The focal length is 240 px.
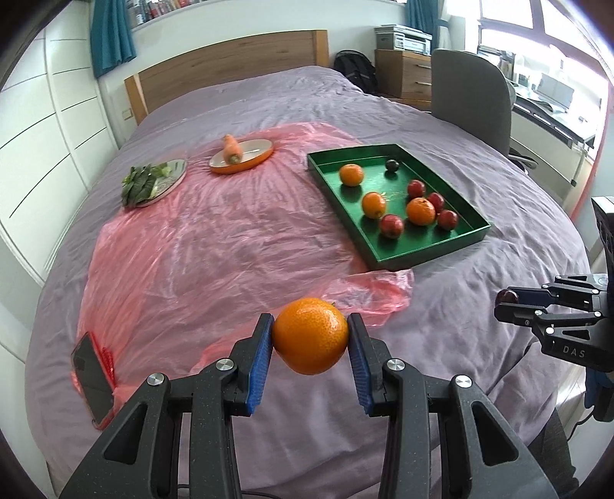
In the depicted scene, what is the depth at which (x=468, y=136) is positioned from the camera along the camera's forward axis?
0.590m

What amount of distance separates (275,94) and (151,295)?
1.216 m

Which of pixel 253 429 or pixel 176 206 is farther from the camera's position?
pixel 176 206

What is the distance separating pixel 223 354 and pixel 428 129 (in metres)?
0.822

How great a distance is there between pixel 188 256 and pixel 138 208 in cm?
27.6

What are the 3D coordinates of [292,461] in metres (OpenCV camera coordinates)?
(-0.014, 0.186, 0.158)

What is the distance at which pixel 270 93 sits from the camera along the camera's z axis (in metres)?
1.059

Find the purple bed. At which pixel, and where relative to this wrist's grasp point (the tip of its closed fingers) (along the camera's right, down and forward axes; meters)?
[480, 269], offset (0.239, -0.021, 0.133)

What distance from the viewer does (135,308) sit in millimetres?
270

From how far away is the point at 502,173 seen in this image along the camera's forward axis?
1.410 ft

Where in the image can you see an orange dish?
(261, 152)

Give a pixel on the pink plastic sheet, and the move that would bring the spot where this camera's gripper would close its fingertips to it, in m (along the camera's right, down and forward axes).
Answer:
(200, 246), offset (-0.166, -0.055, 0.208)

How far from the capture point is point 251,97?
1.038 m

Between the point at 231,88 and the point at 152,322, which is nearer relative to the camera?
the point at 152,322

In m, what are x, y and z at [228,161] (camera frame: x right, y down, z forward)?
(-0.186, -0.229, 0.495)

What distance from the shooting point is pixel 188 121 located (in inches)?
36.76

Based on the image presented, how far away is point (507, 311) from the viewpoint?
149 millimetres

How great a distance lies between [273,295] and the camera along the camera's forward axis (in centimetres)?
27.4

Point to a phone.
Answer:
[94, 378]

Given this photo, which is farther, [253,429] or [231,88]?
[231,88]

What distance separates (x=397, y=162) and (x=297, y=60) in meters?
1.526

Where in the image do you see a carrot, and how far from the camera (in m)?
(231, 149), 0.495 m
